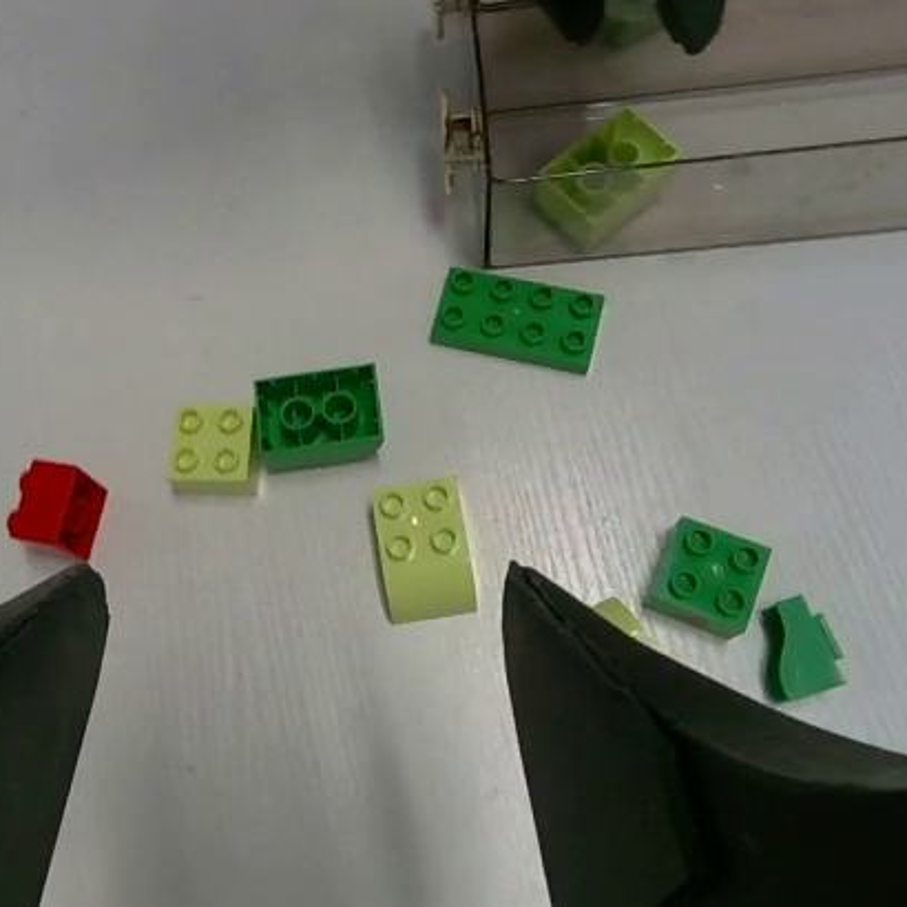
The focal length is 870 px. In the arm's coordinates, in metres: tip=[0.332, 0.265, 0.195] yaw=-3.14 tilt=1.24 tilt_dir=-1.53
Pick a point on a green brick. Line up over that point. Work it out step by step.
Green brick: pixel (317, 416)
Going straight down, the gripper lands at: (374, 701)
Error right in the image ≈ -0.020 m
Error up in the image ≈ 0.105 m
Image right, in the arm's axes = (cos(yaw), sin(yaw)) = (cos(-3.14), sin(-3.14)) = (-1.000, -0.002)
Image up, in the arm's axes = (-sin(yaw), cos(yaw)) = (0.002, -1.000)
Move = error right · image right + error up · image up = -0.020 · (-1.000, -0.002) + 0.105 · (0.002, -1.000) = (0.020, -0.105) m
New position = tip + move = (0.332, 0.265) + (0.020, -0.105) = (0.352, 0.160) m
Distance to move = √(0.020² + (-0.105)²) = 0.107 m
Lined up before moving (within 0.02 m)? 0.107 ≥ 0.02, so no
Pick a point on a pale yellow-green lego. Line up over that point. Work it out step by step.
Pale yellow-green lego: pixel (419, 527)
Going straight down, the gripper lands at: (374, 701)
Error right in the image ≈ 0.018 m
Error up in the image ≈ 0.059 m
Image right, in the arm's axes = (cos(yaw), sin(yaw)) = (cos(-3.14), sin(-3.14)) = (-1.000, -0.002)
Image up, in the arm's axes = (-sin(yaw), cos(yaw)) = (0.002, -1.000)
Move = error right · image right + error up · image up = 0.018 · (-1.000, -0.002) + 0.059 · (0.002, -1.000) = (-0.018, -0.059) m
New position = tip + move = (0.332, 0.265) + (-0.018, -0.059) = (0.314, 0.206) m
Distance to move = √((-0.018)² + (-0.059)²) = 0.062 m
Lined up before moving (within 0.02 m)? 0.062 ≥ 0.02, so no
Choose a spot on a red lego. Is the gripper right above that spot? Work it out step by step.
Red lego: pixel (56, 516)
Going straight down, the gripper lands at: (374, 701)
Error right in the image ≈ -0.116 m
Error up in the image ≈ 0.064 m
Image right, in the arm's axes = (cos(yaw), sin(yaw)) = (cos(-3.14), sin(-3.14)) = (-1.000, -0.002)
Image up, in the arm's axes = (-sin(yaw), cos(yaw)) = (0.002, -1.000)
Move = error right · image right + error up · image up = -0.116 · (-1.000, -0.002) + 0.064 · (0.002, -1.000) = (0.116, -0.064) m
New position = tip + move = (0.332, 0.265) + (0.116, -0.064) = (0.448, 0.201) m
Distance to move = √(0.116² + (-0.064)²) = 0.132 m
Lined up (within 0.02 m)? 0.132 ≥ 0.02, so no
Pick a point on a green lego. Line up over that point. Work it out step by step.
Green lego: pixel (507, 317)
Going straight down, the gripper lands at: (374, 701)
Error right in the image ≈ 0.055 m
Error up in the image ≈ 0.147 m
Image right, in the arm's axes = (cos(yaw), sin(yaw)) = (cos(-3.14), sin(-3.14)) = (-1.000, -0.002)
Image up, in the arm's axes = (-sin(yaw), cos(yaw)) = (0.002, -1.000)
Move = error right · image right + error up · image up = 0.055 · (-1.000, -0.002) + 0.147 · (0.002, -1.000) = (-0.055, -0.147) m
New position = tip + move = (0.332, 0.265) + (-0.055, -0.147) = (0.277, 0.118) m
Distance to move = √((-0.055)² + (-0.147)²) = 0.157 m
Lined up before moving (within 0.02 m)? 0.157 ≥ 0.02, so no
